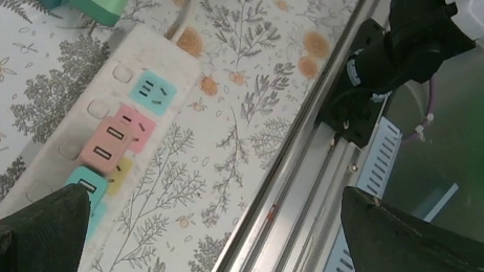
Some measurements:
1. If the items were listed from top to bottom as they appear in the image, would the blue outlet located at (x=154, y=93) come after the teal cube plug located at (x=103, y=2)?
a. yes
b. no
a. yes
2. Turn the image a quarter turn counterclockwise. Which of the teal cube plug or the blue outlet would then be further left?
a. the blue outlet
b. the teal cube plug
b. the teal cube plug
